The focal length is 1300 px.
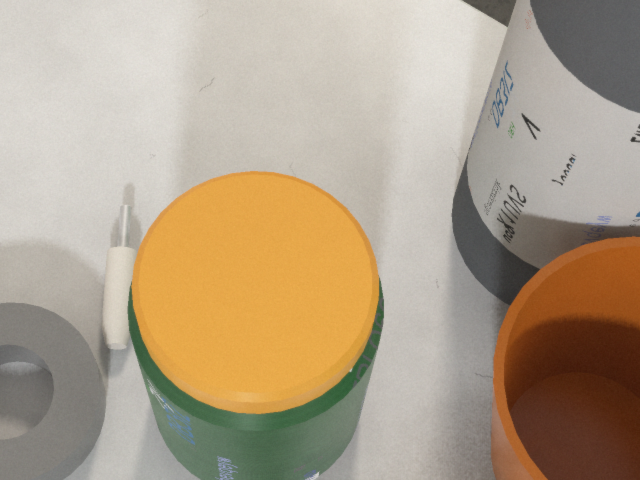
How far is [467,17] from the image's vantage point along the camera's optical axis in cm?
50.9

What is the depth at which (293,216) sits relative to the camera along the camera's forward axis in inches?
13.83

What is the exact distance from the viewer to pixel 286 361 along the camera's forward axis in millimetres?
336

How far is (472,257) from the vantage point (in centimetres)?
45.9

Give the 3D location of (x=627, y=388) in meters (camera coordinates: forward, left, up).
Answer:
(0.449, -0.106, -0.051)

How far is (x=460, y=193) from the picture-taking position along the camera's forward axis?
17.89 inches

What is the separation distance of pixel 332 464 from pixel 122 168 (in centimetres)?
13.5

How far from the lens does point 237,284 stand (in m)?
0.343

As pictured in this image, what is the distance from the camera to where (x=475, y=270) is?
46.3 cm

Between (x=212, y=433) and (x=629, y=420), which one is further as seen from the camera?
(x=629, y=420)

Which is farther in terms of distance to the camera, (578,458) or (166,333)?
(578,458)

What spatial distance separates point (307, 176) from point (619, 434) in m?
0.144

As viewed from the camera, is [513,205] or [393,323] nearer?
[513,205]

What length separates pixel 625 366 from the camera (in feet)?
1.442

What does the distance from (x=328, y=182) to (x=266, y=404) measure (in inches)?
6.21

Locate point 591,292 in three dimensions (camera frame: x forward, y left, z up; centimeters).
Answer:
(40.1, -8.4, -1.6)

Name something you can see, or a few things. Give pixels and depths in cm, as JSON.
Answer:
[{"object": "jar", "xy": [256, 326], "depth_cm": 33.9}]

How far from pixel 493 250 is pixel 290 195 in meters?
0.108
